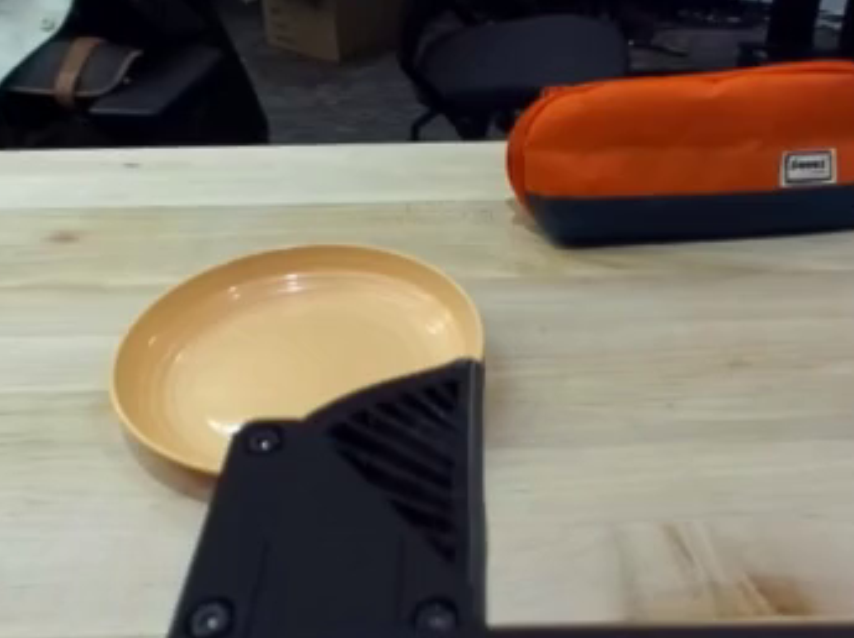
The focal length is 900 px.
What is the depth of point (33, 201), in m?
0.604
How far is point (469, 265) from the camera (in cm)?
53.5
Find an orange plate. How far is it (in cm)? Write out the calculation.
Location: (305, 322)
Endpoints: (116, 413), (438, 272)
Size in pixels = sqrt((438 - 116)^2 + (413 - 272)^2) = 352 px
Actual size: about 17.6 cm
Depth = focal length * actual size / size in pixels = 900 * 17.6 / 352 = 45.0 cm
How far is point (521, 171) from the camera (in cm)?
53.8
